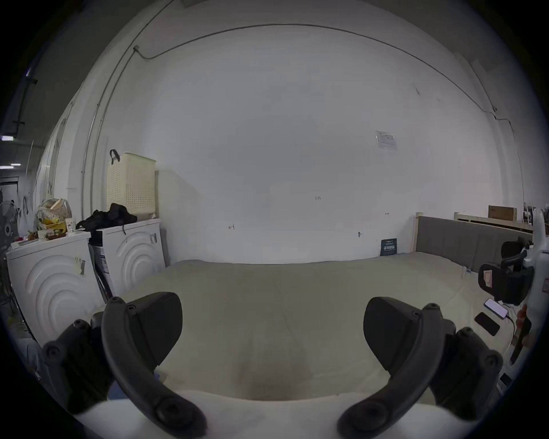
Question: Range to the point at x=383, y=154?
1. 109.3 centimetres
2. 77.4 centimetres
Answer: 1

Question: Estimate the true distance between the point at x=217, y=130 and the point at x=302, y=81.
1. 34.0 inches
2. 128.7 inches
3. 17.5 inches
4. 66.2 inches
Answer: 1

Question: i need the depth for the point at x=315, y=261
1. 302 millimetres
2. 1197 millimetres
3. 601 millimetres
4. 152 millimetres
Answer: 2

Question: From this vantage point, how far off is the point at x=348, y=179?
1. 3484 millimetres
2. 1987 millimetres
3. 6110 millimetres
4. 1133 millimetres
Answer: 4

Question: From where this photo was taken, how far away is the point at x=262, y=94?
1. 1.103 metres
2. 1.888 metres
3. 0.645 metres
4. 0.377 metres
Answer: 1

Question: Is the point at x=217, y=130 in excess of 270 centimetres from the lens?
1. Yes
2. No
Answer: 2

